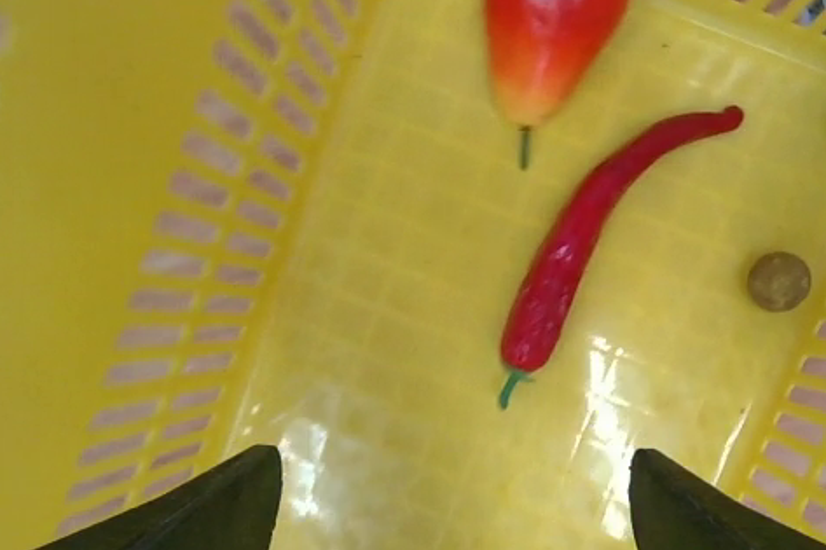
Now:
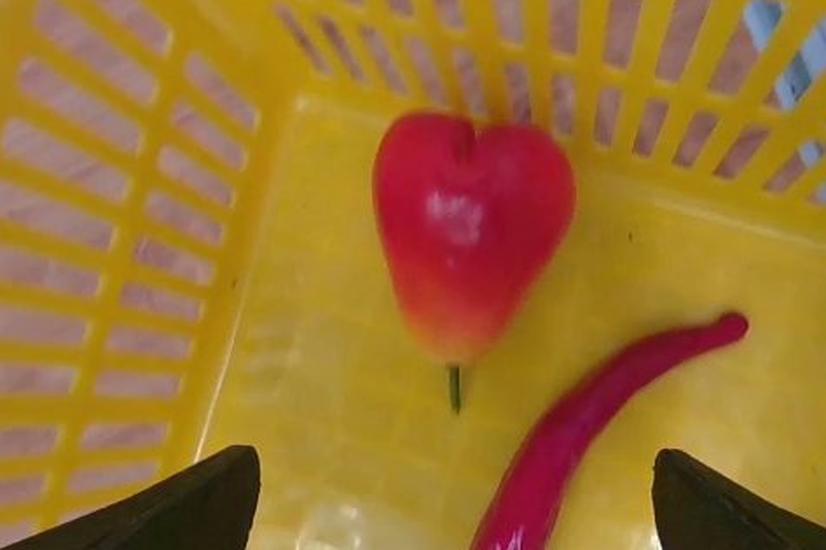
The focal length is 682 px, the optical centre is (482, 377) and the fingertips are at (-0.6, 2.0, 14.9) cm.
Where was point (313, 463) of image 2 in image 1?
[409, 208]
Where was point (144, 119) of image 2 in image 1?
out of view
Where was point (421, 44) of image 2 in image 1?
out of view
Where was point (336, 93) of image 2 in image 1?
out of view
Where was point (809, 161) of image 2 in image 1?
out of view
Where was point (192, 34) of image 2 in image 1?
out of view
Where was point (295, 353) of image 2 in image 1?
[401, 118]
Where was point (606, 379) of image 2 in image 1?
[639, 145]
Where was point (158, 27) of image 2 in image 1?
out of view
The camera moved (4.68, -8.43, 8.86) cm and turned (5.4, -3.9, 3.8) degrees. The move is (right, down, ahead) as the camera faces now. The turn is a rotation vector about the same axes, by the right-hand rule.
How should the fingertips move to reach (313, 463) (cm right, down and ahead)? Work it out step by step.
Match in image 1: (409, 208)
Lens distortion: small
With the camera's turn undone = (409, 208) rotated by (-5.4, 3.9, -3.8) degrees = (448, 279)
Parallax in y = 279 - 463 = -184 px
Pixels from centre = 279 - 377 = -98 px
Depth = (focal length × move down - pixels from centre × move ahead) / parallax = (682 × (-8.43) - (-98) × 8.86) / (-184) = (-5749.26 - (-868.28)) / (-184) = -4880.98 / (-184) = 26.5 cm
Right of the camera = (x - centre x) × depth / focal length = (313 - 482) × 26.5 / 682 = -6.6 cm
Down from the camera = (y - centre y) × depth / focal length = (463 - 377) × 26.5 / 682 = 3.3 cm
From the fingertips = (right, down, depth) - fingertips = (-6.6, 3.3, 26.5) - (-0.6, 2.0, 14.9) = (-6.0, 1.3, 11.6) cm
Between the fingers? no
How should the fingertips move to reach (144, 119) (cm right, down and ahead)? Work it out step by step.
Match in image 1: out of view, so can't triangulate
Depth ≈ 20.6 cm
Right of the camera = (x - centre x) × depth / focal length = (144 - 482) × 20.6 / 682 = -10.2 cm
Down from the camera = (y - centre y) × depth / focal length = (119 - 377) × 20.6 / 682 = -7.8 cm
From the fingertips = (right, down, depth) - fingertips = (-10.2, -7.8, 20.6) - (-0.6, 2.0, 14.9) = (-9.6, -9.8, 5.7) cm
Between the fingers? no
